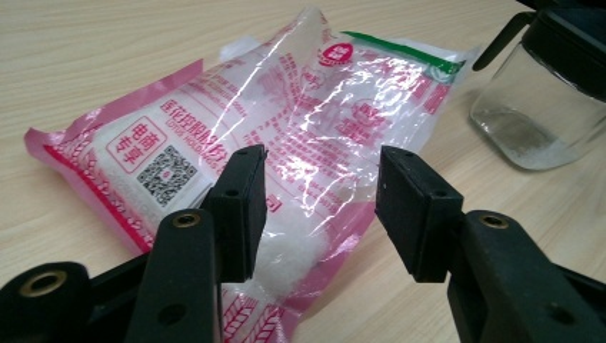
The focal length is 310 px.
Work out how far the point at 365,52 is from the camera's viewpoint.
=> 21 cm
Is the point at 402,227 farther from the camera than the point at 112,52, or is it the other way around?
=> the point at 112,52
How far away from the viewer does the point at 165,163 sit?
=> 14 cm
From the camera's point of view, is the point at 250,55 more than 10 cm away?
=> yes
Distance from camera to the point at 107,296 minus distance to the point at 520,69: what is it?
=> -14 cm
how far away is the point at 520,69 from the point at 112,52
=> 29 cm
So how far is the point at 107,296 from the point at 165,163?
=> 8 cm
